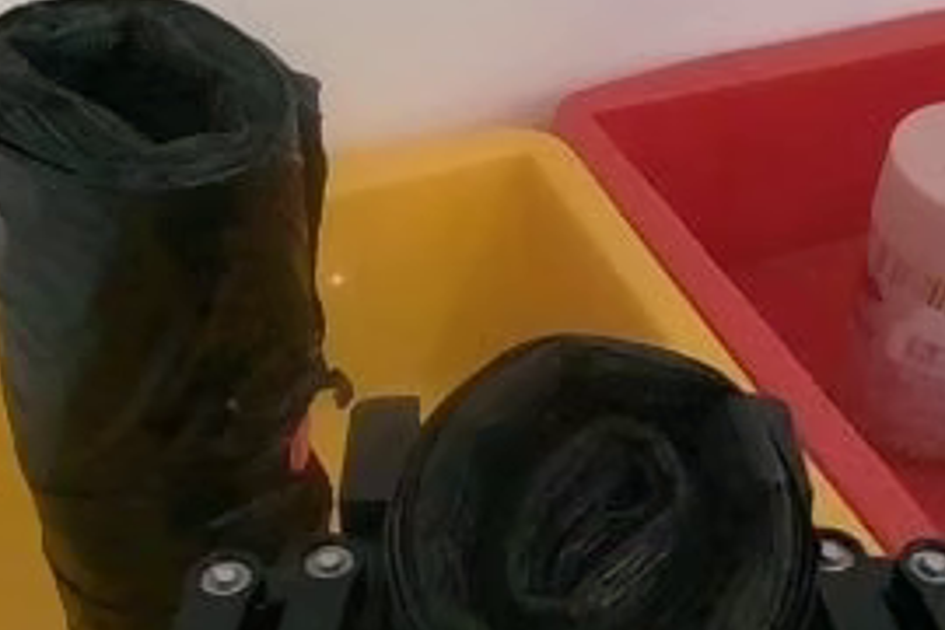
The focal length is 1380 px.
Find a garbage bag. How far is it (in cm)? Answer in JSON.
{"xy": [148, 169], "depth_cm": 18.0}
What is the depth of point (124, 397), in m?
0.200
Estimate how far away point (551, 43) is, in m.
0.365
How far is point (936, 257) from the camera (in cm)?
33.1
